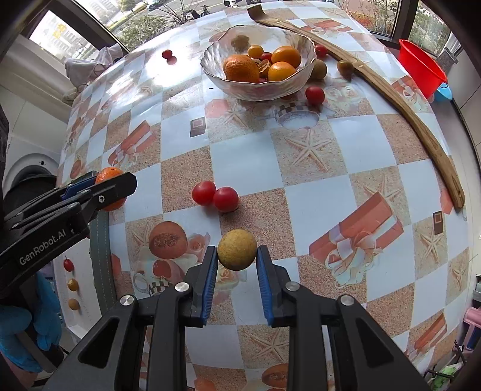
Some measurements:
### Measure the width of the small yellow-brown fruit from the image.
Somewhere near 1.0 inches.

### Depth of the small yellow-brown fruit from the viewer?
Roughly 4.4 inches.

